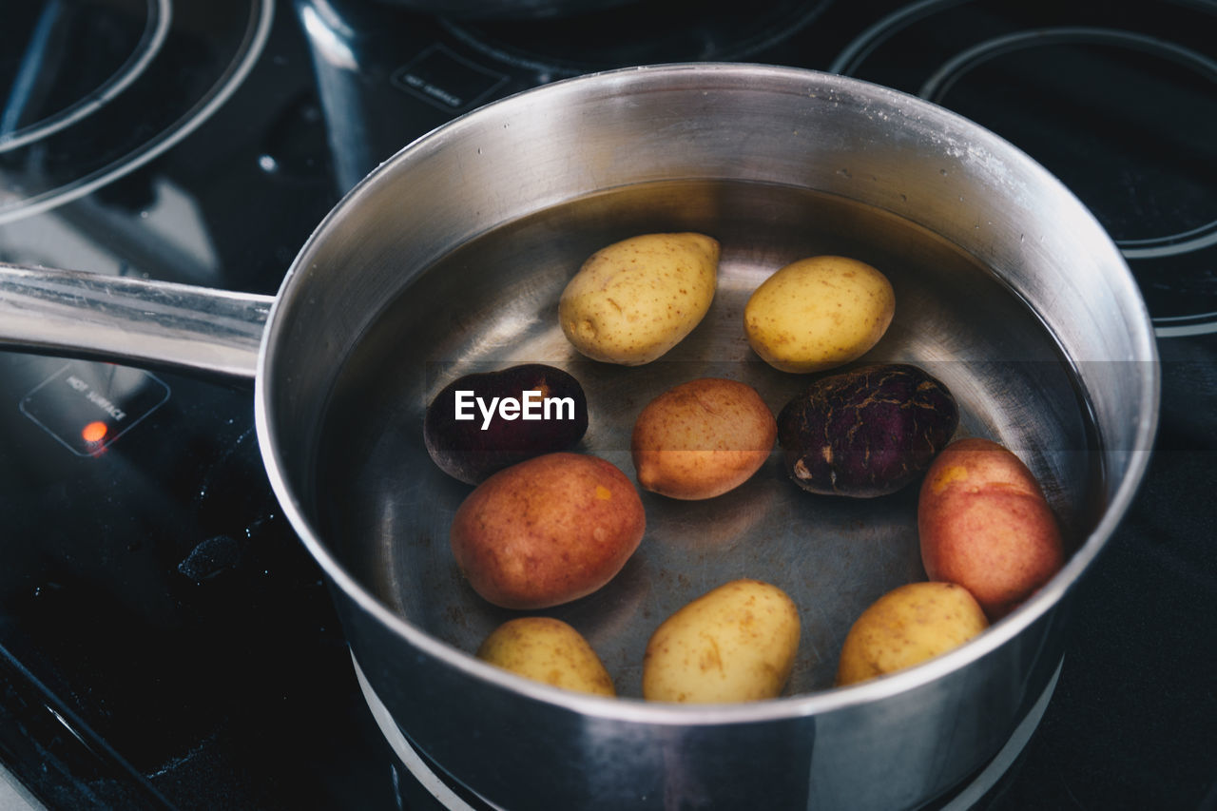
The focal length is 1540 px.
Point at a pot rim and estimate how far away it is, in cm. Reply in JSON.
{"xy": [753, 707], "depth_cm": 31.1}
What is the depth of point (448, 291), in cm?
50.0
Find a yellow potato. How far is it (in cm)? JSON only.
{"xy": [724, 646], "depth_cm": 38.1}
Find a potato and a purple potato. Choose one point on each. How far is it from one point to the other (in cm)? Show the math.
Potato: at (547, 530), depth ~ 40.5 cm
Purple potato: at (865, 430), depth ~ 42.8 cm
Difference across the image ~ 9.2 cm
Depth difference = 42.8 - 40.5 = 2.3 cm
Straight-line distance = sqrt(difference across the image**2 + depth difference**2) = sqrt(9.2**2 + 2.3**2) = 9.5 cm
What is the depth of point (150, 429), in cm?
47.6
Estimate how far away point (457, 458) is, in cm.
44.5
